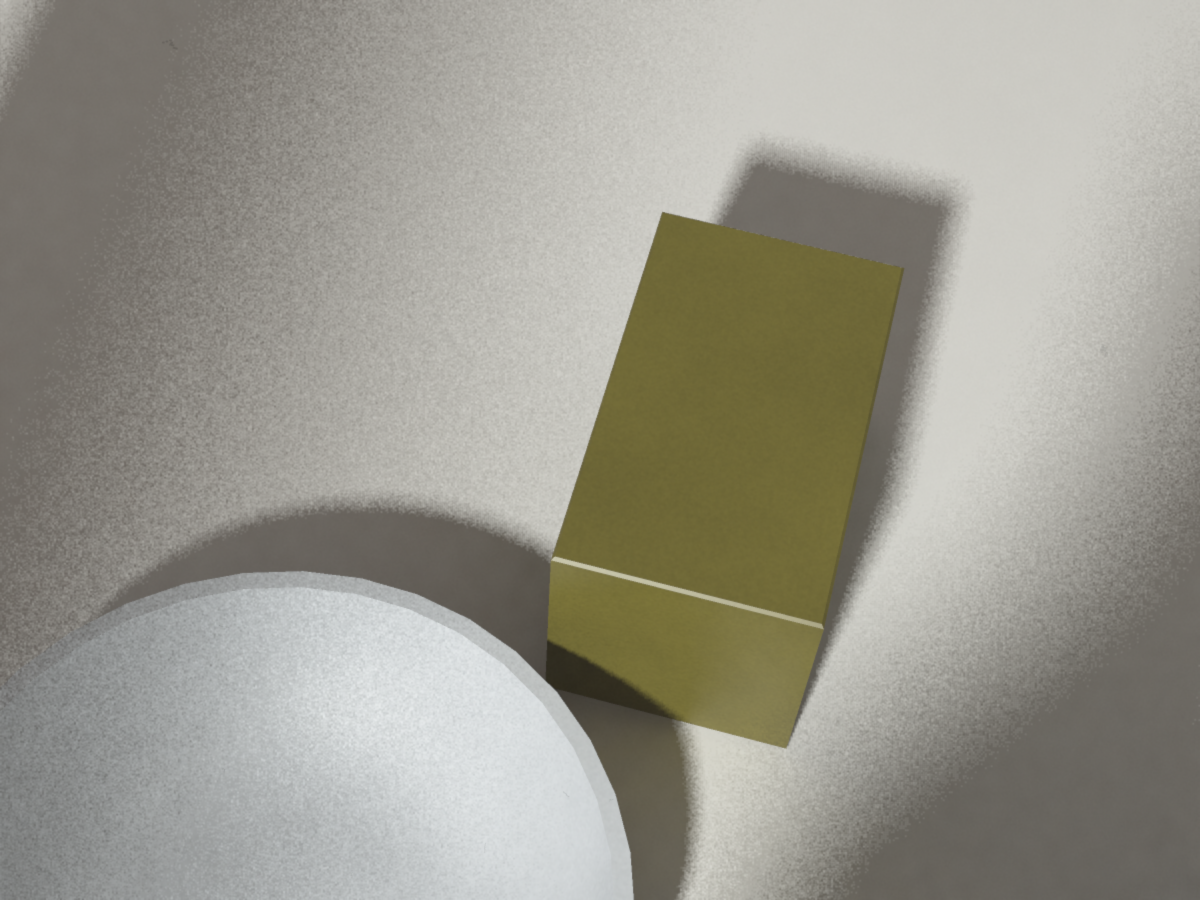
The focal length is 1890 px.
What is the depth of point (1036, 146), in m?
0.403
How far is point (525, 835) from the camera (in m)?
0.303
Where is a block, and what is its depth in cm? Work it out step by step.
Position in the image: (720, 480)
Endpoints: (659, 715), (771, 237)
Span in pixels = √((771 − 659)² + (715 − 237)²) = 491 px
Physical span ≈ 8.5 cm
Distance from the camera = focal length × physical span / span in pixels = 1890 × 8.5 / 491 = 32.7 cm
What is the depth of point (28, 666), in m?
0.300
